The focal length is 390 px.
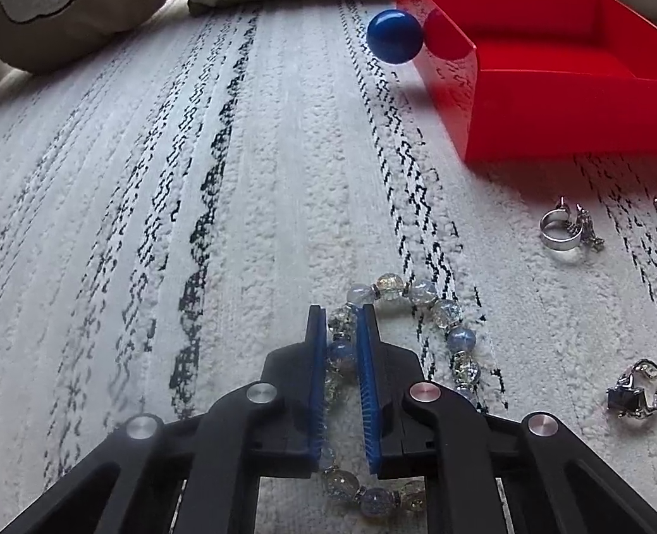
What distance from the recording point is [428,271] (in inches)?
5.76

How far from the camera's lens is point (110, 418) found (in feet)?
0.40

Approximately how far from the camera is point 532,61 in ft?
0.75

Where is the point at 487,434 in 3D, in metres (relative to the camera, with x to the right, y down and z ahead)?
(0.031, 0.034, 0.069)

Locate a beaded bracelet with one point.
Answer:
(452, 338)

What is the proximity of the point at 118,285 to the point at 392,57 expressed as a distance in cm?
18.8

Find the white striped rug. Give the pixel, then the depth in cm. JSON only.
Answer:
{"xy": [82, 243], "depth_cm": 17.4}

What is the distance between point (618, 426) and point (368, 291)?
108 mm

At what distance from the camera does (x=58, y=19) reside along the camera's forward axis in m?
0.29

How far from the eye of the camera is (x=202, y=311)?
14.6 cm

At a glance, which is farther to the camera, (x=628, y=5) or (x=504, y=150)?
(x=628, y=5)

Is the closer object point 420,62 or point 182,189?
point 182,189

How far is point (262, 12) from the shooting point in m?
0.33

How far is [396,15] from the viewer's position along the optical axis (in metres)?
0.18

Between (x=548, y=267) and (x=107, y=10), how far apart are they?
47.1cm

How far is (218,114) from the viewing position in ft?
0.73

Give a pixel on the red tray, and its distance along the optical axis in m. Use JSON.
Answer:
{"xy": [588, 117], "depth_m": 0.147}

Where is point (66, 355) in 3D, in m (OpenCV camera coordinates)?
(-0.113, 0.042, 0.138)

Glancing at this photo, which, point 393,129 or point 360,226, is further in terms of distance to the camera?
point 393,129

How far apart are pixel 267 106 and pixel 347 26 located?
134 mm
